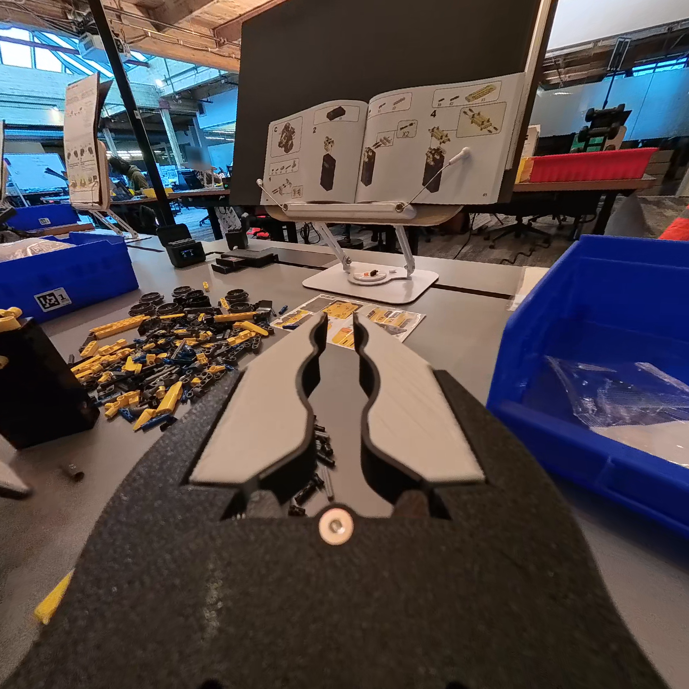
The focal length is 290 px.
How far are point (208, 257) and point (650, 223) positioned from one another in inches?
191.69

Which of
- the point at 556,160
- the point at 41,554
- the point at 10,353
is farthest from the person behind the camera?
the point at 556,160

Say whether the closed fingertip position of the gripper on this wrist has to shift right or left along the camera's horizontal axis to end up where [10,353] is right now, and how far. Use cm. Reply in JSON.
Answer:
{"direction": "left", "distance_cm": 24.8}

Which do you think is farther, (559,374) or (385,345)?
(559,374)

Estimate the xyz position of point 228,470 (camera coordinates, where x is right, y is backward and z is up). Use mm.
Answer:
(-26, -66, -29)

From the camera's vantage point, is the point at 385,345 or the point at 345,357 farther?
the point at 345,357

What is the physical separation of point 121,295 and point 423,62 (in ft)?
2.05

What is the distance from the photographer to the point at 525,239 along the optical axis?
11.166 ft

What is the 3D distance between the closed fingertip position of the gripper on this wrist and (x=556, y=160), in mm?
1667

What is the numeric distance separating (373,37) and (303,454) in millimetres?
512

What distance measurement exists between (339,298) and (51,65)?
25.212 feet

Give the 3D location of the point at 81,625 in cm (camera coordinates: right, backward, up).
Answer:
(-4.0, -4.4, -4.3)

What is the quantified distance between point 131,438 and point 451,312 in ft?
1.32

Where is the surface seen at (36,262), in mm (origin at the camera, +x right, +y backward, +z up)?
(-477, -448, 127)

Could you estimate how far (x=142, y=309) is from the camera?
18.43 inches

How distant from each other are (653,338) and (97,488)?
0.55 metres

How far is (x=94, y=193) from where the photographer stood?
1.10 meters

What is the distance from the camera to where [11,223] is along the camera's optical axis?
1481 mm

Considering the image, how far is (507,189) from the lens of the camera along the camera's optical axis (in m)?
0.32

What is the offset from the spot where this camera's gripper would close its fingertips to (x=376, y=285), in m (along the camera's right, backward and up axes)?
(0.058, -0.363, 0.091)

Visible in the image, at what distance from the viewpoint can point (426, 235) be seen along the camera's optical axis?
12.291ft

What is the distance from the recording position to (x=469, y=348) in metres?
0.34

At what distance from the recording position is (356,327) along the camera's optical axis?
12.9 cm

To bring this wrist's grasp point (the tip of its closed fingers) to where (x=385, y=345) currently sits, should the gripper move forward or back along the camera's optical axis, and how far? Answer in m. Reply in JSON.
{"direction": "back", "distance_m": 0.043}

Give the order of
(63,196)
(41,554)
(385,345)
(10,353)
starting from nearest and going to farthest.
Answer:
(385,345) → (41,554) → (10,353) → (63,196)

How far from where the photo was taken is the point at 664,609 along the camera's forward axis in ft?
0.45

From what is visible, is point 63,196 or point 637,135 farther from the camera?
point 63,196
